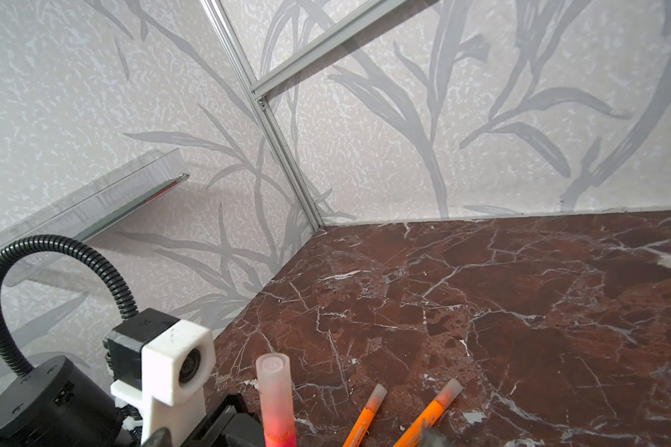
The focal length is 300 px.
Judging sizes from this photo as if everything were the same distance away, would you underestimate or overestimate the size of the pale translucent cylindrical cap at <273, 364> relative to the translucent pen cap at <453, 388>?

overestimate

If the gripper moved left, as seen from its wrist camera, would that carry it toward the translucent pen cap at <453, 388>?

no

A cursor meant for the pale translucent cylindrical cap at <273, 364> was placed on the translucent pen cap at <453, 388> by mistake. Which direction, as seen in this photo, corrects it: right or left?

left

